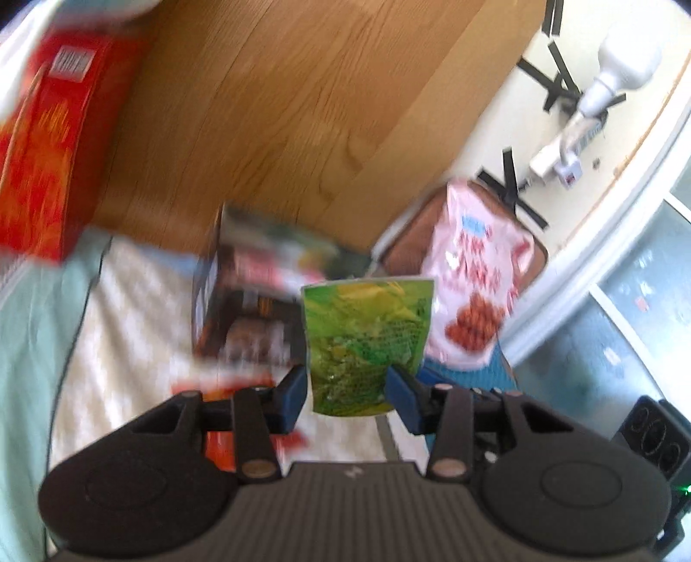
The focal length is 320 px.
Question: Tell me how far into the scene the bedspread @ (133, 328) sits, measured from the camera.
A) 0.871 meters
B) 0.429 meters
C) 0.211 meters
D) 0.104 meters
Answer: C

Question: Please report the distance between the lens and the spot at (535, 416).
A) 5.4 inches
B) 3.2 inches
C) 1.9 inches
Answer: B

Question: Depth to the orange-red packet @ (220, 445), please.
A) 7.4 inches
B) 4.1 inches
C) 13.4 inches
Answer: A

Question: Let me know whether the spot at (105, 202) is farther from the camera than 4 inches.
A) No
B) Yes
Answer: B

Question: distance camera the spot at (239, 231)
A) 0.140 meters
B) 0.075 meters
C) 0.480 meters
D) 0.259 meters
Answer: D

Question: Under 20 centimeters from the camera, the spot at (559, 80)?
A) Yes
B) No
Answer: B

